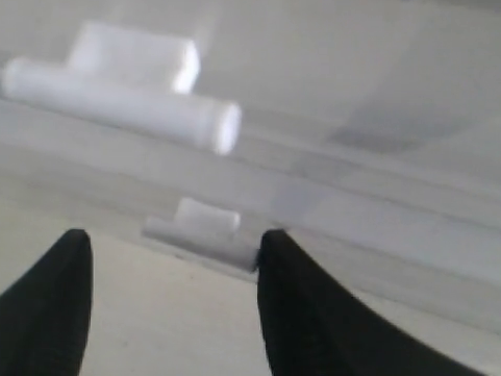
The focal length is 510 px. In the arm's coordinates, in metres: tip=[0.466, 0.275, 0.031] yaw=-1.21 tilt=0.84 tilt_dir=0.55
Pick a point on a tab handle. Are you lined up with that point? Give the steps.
Tab handle: at (123, 102)
Where the gripper would land if lowered vertically: (180, 263)
Gap right in the image ≈ 0.008 m (measured in the arm's xy plane; from this camera angle, the point appears left of the landing spot)
Gap up in the image ≈ 0.003 m
Image right, in the arm's axes = (cos(yaw), sin(yaw)) = (cos(-1.21), sin(-1.21)) = (0.353, -0.936)
Image up, in the arm's axes = (-sin(yaw), cos(yaw)) = (0.936, 0.353)
Move = gap right · image right + gap up · image up = 0.008 · (0.353, -0.936) + 0.003 · (0.936, 0.353) = (0.006, -0.006) m
Goal = tip + move = (0.466, 0.275) + (0.006, -0.006) = (0.472, 0.269) m
Length of the move = √(0.006² + (-0.006)²) = 0.008 m
Lined up (within 0.02 m)? 0.008 < 0.02, so yes
